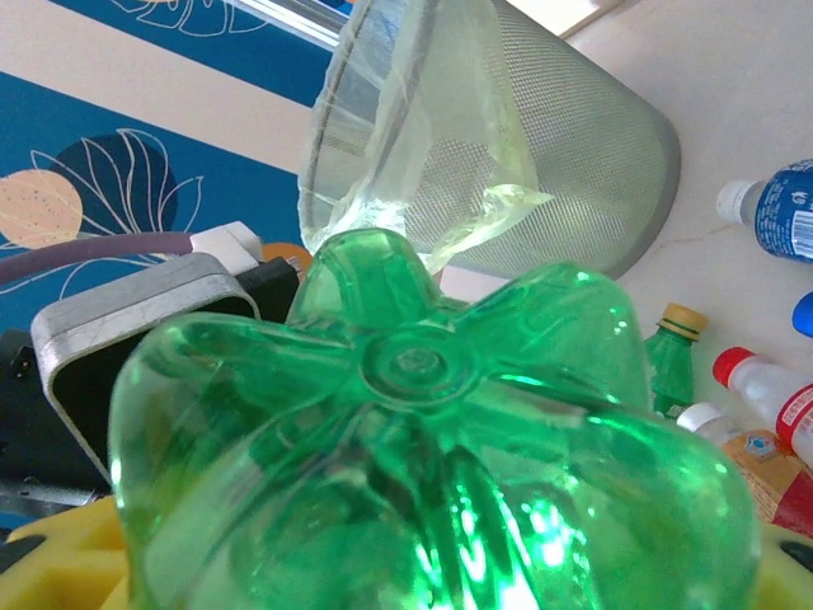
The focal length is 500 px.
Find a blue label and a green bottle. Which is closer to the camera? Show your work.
Blue label: at (783, 228), depth: about 30.4 cm
Green bottle: at (681, 324), depth: about 37.0 cm
Depths: 30.4 < 37.0
Closer to the camera: blue label
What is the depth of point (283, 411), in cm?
7.4
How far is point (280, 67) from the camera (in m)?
0.751
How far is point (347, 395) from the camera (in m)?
0.075
